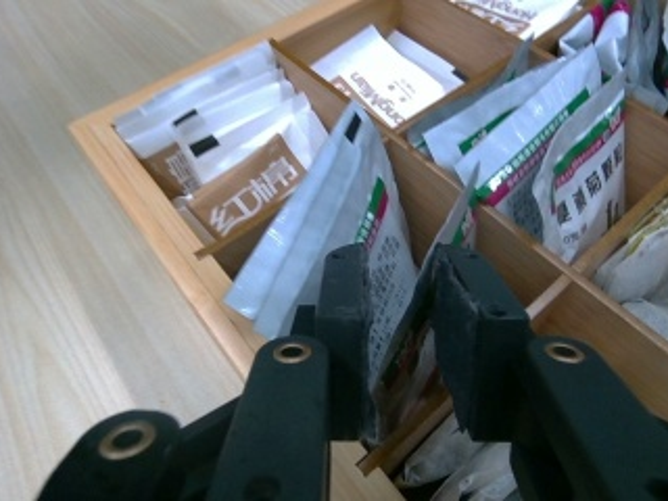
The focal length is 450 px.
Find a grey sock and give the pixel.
The camera can't see the grey sock from here.
